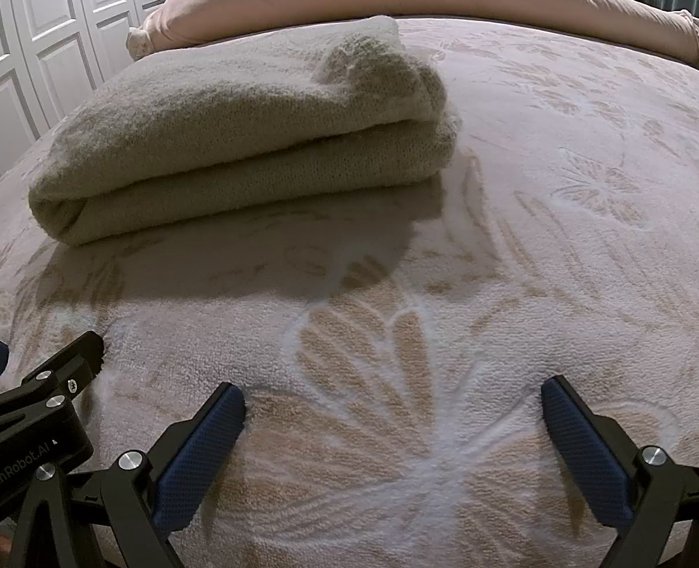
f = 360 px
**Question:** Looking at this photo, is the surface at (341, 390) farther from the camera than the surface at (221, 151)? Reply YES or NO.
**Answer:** NO

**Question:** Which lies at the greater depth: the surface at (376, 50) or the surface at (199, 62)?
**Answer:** The surface at (199, 62)

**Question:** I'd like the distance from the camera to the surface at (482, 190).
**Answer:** 155 mm

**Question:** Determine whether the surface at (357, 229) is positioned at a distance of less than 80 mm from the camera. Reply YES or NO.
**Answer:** NO

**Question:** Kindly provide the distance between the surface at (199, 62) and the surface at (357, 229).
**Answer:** 136 mm

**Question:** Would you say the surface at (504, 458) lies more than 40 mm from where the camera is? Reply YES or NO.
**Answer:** YES

